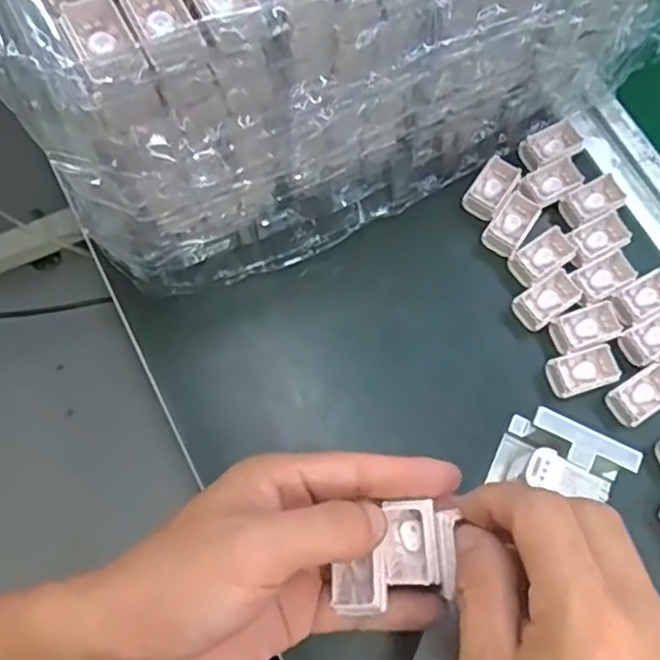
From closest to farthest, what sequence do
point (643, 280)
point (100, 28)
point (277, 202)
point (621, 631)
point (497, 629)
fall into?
1. point (621, 631)
2. point (497, 629)
3. point (100, 28)
4. point (277, 202)
5. point (643, 280)

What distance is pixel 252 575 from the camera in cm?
22.8

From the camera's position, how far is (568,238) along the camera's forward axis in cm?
38.0

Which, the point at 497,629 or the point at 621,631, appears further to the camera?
the point at 497,629

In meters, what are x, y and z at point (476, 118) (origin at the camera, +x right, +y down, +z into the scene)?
(0.082, -0.119, 0.369)

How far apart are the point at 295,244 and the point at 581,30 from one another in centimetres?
19.3

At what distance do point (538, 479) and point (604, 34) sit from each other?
24.6 centimetres

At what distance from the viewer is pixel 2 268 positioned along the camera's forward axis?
102.7 centimetres

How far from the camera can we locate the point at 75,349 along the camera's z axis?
1.10 metres

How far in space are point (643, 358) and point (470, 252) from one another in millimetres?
112

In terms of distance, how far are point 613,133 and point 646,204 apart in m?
0.05

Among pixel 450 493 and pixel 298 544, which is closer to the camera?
pixel 298 544

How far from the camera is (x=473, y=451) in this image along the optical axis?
356mm

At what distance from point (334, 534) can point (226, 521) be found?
0.132 ft

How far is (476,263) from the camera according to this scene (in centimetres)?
38.3

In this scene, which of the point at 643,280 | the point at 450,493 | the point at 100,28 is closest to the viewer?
the point at 100,28

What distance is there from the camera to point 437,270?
0.38 meters

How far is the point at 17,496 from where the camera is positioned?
1.17 m

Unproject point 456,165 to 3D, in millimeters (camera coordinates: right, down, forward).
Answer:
(76, -99, 394)

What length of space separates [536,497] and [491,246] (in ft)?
0.63

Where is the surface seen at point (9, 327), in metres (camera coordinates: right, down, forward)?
(-0.509, -0.003, 1.037)

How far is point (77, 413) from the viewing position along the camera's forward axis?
1.12 m
